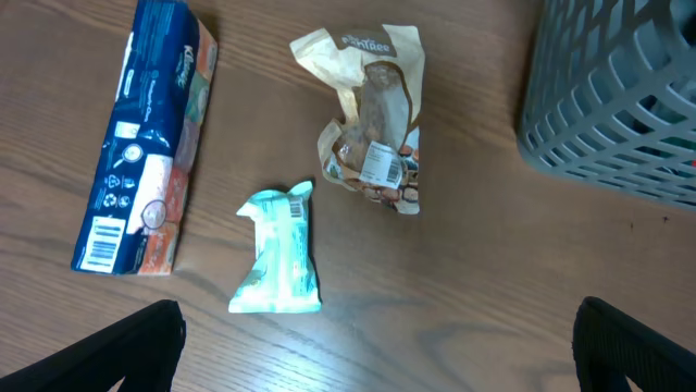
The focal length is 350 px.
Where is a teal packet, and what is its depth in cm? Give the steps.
Pixel: (278, 290)
Opposite edges: (274, 191), (274, 311)
Size in pixels = 311 - 191 = 120 px
Actual size ≈ 11.6 cm
Distance from the camera = focal length * actual size / size in pixels = 350 * 11.6 / 120 = 33.8 cm
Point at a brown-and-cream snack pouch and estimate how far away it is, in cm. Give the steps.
Pixel: (368, 63)
Opposite edges: (357, 31), (357, 190)
Size in pixels = 190 - 31 = 159 px
Actual size ≈ 17.2 cm
Distance from the camera = focal length * actual size / size in pixels = 350 * 17.2 / 159 = 37.9 cm
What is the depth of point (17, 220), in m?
0.376
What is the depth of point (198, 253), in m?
0.371
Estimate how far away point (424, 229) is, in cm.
37.6
